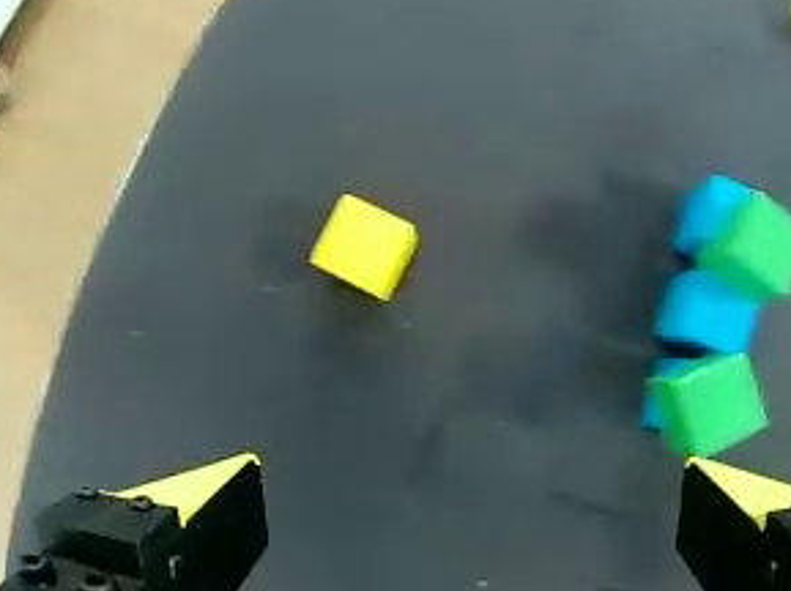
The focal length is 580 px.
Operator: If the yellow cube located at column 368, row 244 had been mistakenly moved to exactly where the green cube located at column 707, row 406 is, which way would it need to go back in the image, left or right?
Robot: left
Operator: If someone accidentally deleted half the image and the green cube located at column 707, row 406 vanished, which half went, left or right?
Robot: right
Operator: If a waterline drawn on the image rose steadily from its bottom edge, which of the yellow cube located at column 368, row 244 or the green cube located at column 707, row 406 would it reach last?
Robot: the yellow cube
